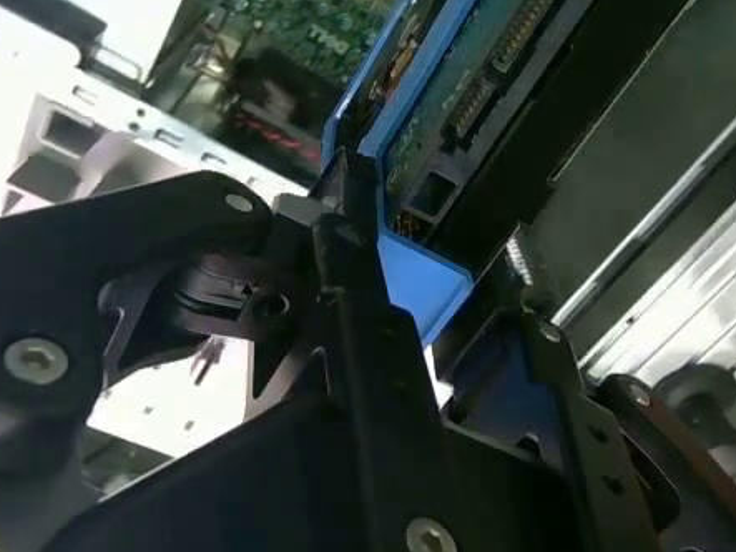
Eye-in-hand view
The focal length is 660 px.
what is distance of the spot at pixel (x=293, y=162) to the camera
(in cm)
30.8
Compute the norm of the vector from the spot at pixel (x=243, y=519) to the spot at pixel (x=213, y=157). (in cm)
24.7
Which of the spot at pixel (x=509, y=178) and the spot at pixel (x=213, y=157) is the camera farther from?
spot at pixel (x=213, y=157)
How far away from the viewer does the spot at pixel (x=243, y=519) sit (cm)?
6.6
Is the spot at pixel (x=582, y=115) farther from the camera than the spot at pixel (x=673, y=396), or is it the other way around?
spot at pixel (x=673, y=396)
How far is the spot at pixel (x=467, y=158) from me, looking through this camera (cm)?
12.8
